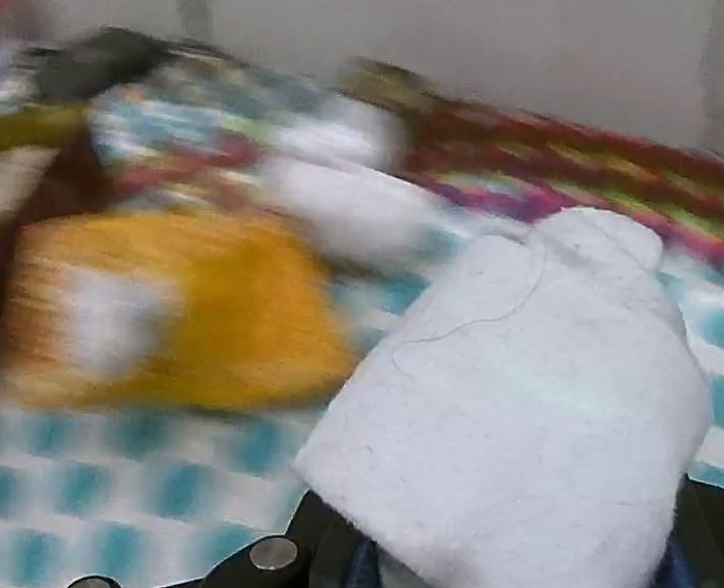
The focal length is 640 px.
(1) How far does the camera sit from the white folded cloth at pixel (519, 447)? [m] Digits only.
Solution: 0.090
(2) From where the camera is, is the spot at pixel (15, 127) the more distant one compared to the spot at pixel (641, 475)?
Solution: Yes
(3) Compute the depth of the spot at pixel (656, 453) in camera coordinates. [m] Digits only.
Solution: 0.087
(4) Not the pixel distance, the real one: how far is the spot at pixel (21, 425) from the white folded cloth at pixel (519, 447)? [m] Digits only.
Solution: 0.242
